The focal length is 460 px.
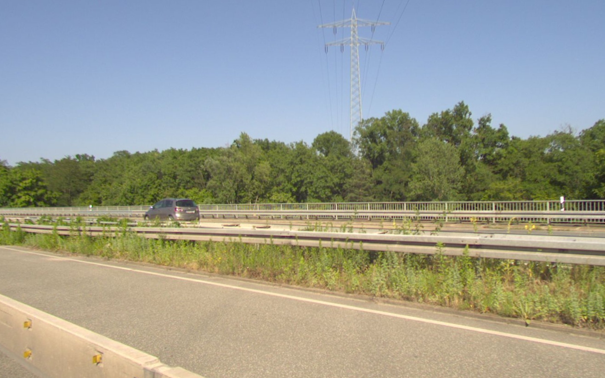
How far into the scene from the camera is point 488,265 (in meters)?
7.89

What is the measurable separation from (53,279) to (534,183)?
219 feet

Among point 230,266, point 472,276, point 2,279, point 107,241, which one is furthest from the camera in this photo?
point 107,241

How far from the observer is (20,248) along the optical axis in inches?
724

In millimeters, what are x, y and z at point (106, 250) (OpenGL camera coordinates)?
(-5712, -1744, -13602)

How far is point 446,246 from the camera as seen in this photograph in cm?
729

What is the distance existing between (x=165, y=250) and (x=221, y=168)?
58.0 meters

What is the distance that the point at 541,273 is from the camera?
660 cm

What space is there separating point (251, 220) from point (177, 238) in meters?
22.2

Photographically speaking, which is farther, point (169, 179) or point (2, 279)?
point (169, 179)

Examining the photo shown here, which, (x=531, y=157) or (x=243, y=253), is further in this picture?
(x=531, y=157)

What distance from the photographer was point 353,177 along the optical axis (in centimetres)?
7046

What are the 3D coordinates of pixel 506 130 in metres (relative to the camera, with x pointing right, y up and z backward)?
(33.86, 9.46, -75.10)

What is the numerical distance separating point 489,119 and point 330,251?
7548 cm

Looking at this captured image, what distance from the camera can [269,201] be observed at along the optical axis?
71.2 m

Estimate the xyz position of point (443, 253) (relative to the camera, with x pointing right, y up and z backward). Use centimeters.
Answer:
(229, -101, -731)

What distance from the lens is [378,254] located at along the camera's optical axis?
8153 mm

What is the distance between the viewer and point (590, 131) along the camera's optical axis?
69.2m

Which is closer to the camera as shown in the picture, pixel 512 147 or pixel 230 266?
pixel 230 266

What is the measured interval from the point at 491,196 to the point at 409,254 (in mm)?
63640

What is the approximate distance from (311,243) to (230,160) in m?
65.0

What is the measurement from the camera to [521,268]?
731 centimetres

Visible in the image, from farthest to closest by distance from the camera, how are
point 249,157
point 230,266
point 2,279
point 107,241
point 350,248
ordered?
point 249,157 > point 107,241 > point 2,279 > point 230,266 > point 350,248
